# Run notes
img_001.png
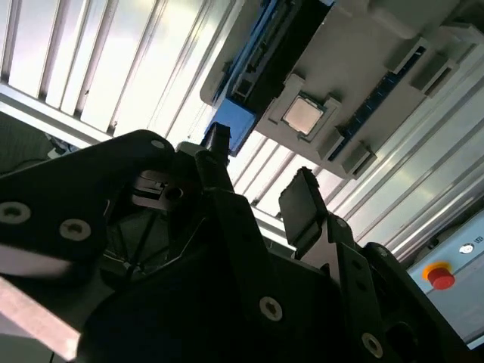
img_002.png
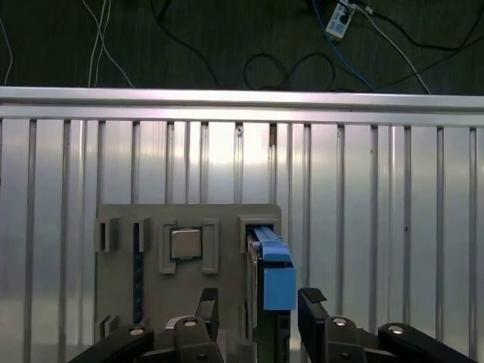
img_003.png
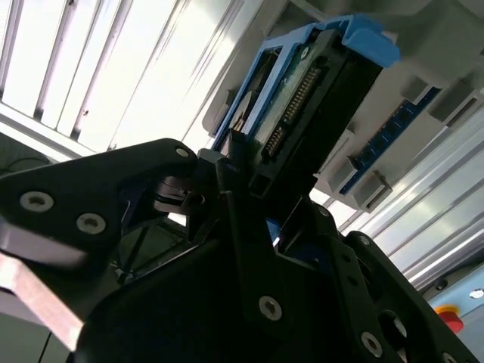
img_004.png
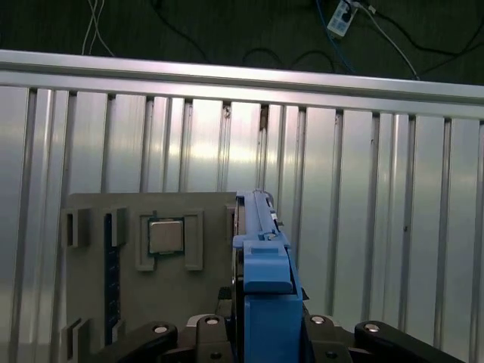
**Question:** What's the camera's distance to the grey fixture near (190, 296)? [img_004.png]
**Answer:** 29.7 cm

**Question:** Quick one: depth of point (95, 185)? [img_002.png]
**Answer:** 34.6 cm

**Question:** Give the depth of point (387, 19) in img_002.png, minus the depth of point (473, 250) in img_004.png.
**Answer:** 89.7 cm

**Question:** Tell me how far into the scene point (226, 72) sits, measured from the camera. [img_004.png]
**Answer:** 31.4 cm

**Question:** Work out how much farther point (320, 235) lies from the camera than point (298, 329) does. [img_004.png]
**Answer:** 20.4 cm

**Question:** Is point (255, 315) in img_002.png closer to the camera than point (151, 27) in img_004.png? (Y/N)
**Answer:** Y

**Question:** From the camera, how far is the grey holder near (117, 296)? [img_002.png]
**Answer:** 33.4 cm

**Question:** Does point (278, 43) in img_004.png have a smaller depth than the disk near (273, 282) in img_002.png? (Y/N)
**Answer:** N

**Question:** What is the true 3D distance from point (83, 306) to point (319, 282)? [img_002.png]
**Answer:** 27.3 cm

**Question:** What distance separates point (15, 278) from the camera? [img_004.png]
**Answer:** 30.1 cm

